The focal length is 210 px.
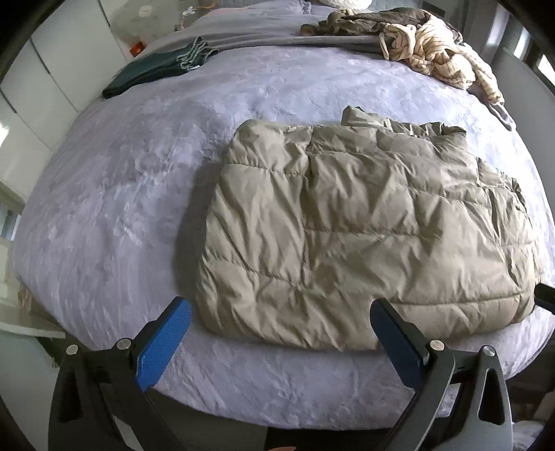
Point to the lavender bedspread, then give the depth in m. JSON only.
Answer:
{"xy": [121, 215], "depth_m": 0.282}

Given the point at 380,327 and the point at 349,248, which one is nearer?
the point at 380,327

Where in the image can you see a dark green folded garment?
[156, 69]

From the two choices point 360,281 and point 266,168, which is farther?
point 266,168

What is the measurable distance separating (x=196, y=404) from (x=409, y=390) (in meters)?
0.237

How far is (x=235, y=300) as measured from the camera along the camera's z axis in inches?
7.39

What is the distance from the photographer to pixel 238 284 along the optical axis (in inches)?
7.60

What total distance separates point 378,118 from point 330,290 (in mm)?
293

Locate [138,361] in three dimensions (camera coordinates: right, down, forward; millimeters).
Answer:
(-50, 44, 54)

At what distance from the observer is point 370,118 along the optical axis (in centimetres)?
27.2

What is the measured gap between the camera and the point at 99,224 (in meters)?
0.276

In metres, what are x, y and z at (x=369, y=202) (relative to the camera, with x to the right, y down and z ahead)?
(0.089, -0.033, 0.195)

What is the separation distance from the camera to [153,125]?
1.200ft

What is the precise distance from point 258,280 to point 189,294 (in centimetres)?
9.3

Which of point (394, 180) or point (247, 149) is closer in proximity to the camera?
point (394, 180)

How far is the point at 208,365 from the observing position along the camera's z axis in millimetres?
188

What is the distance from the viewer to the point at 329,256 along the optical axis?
20.0cm

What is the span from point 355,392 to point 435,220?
19.8 cm

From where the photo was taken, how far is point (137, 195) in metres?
0.297

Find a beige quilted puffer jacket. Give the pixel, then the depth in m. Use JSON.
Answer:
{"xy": [361, 229], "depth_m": 0.195}
